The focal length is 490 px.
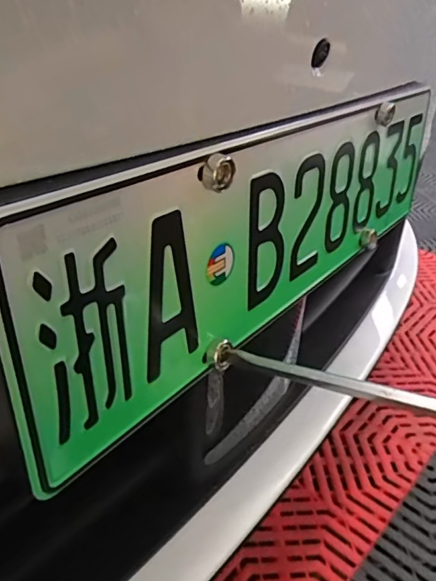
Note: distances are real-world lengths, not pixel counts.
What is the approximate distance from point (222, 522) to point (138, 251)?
12.03 inches

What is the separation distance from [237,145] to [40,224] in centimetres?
12.3

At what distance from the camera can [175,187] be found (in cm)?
23.3

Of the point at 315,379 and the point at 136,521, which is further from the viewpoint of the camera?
the point at 136,521

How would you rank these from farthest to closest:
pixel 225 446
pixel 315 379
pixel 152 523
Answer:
pixel 225 446 > pixel 152 523 > pixel 315 379

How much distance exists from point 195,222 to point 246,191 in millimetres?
43

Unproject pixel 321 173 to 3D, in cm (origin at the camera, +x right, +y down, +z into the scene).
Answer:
(7.4, -8.4, 34.6)

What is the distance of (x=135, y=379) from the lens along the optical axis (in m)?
0.254

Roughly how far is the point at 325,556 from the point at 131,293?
23.96 inches

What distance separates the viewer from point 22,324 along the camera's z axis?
190mm

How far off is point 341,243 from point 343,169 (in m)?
0.067

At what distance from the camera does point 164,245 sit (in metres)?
0.240

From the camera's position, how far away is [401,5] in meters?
0.571

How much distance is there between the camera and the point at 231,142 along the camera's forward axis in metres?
0.258

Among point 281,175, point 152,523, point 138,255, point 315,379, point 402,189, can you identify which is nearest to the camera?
point 138,255

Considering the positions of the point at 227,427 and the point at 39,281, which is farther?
the point at 227,427

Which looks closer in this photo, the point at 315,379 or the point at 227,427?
the point at 315,379

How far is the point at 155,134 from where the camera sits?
473 mm

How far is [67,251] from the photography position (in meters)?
0.195

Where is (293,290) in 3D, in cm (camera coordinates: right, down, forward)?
(5.7, 0.0, 37.0)

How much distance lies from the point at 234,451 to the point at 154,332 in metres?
0.250

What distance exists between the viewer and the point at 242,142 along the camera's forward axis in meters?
0.264

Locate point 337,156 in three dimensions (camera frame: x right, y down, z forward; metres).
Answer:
(0.090, -0.101, 0.362)
